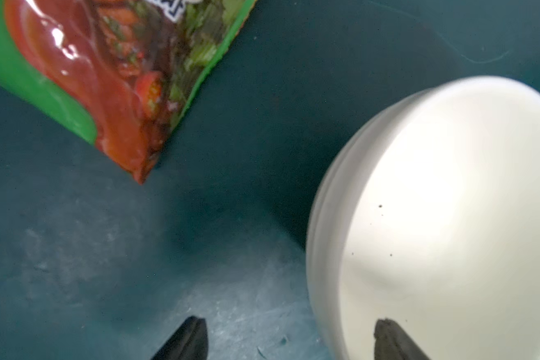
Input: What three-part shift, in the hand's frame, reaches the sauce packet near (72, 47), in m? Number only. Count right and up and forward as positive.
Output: (-0.060, 0.084, 0.020)
